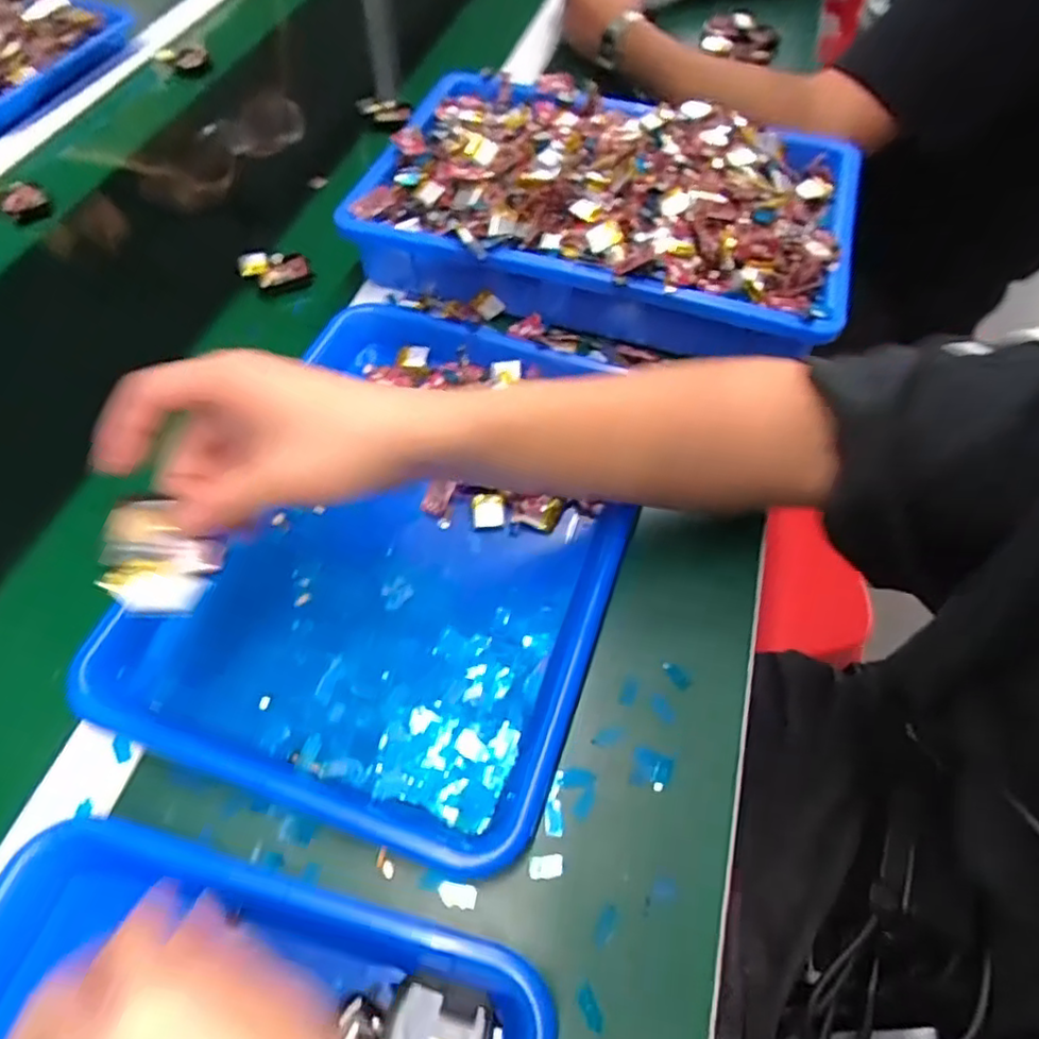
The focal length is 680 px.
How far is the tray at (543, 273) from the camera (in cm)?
56.2
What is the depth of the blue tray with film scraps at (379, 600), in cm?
40.8
